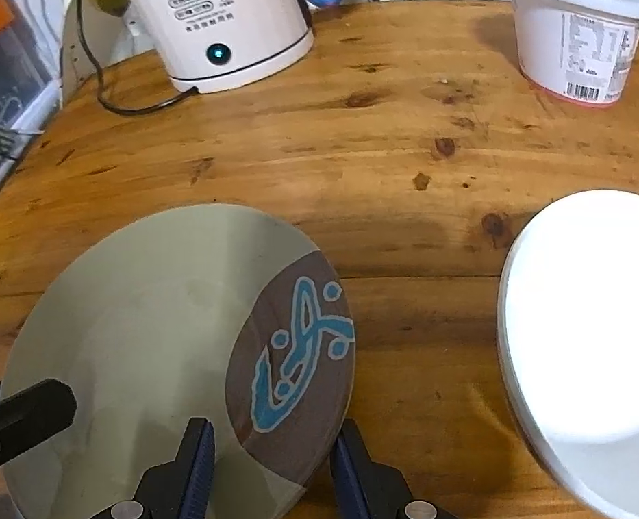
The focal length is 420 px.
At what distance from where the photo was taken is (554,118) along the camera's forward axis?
246mm

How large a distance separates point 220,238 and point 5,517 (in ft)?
0.592

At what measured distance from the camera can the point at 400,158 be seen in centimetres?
24.2

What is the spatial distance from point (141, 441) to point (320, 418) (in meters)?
0.067

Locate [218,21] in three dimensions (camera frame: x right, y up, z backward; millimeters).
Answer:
(-73, 194, -292)

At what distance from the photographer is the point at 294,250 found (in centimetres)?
15.1

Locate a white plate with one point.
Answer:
(632, 364)

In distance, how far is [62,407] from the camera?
0.401ft

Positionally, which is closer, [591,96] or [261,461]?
[261,461]

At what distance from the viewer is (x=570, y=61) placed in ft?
0.749

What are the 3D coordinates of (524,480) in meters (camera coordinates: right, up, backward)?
(0.080, -0.079, -0.129)

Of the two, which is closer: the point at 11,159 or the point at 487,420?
the point at 487,420

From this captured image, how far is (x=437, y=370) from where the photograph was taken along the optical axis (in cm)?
16.4

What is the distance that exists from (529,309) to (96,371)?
0.157m

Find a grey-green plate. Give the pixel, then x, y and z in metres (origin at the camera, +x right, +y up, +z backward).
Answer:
(146,337), at (-0.067, -0.029, -0.152)

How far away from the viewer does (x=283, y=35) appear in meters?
0.325

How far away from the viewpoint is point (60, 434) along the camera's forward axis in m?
0.128

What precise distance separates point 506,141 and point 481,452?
0.605 ft
